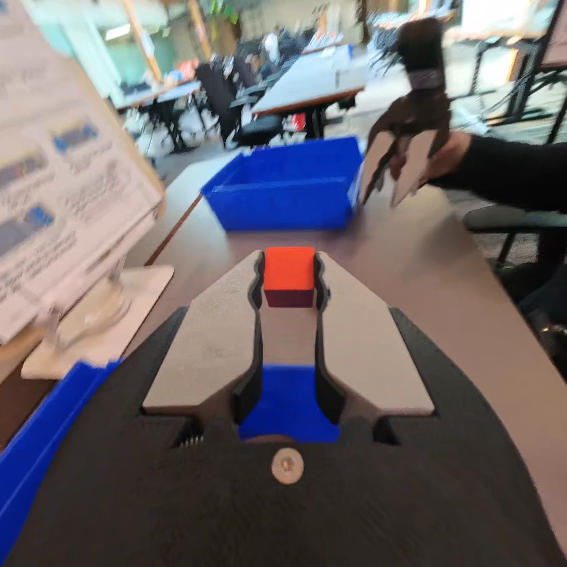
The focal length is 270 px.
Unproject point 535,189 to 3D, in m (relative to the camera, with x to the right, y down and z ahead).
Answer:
(0.357, -0.134, 0.368)

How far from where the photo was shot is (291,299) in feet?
0.468

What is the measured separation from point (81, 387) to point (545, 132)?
3.404 m

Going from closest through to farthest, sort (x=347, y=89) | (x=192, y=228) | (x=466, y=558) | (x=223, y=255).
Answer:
1. (x=466, y=558)
2. (x=223, y=255)
3. (x=192, y=228)
4. (x=347, y=89)

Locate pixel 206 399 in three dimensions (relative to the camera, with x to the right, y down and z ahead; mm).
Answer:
(-19, 28, 66)

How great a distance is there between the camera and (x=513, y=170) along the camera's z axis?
0.361 m

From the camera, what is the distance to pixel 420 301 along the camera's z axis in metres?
0.343

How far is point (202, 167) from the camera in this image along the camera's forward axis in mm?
976

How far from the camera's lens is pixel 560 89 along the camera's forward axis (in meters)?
2.771

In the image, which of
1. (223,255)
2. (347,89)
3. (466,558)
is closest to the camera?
(466,558)

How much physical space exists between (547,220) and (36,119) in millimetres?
787

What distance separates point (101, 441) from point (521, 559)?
0.077m

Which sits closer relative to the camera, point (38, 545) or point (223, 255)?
point (38, 545)

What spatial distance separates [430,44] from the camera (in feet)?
0.865

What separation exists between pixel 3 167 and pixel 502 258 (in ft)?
5.149

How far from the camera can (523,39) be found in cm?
194.4

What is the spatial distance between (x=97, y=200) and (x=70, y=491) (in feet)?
1.310

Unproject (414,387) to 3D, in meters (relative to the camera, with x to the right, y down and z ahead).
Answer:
(0.033, 0.026, 0.068)

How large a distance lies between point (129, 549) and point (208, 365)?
3.7 centimetres

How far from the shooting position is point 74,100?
34.7cm

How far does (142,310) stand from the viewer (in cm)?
45.1

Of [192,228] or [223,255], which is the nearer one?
[223,255]
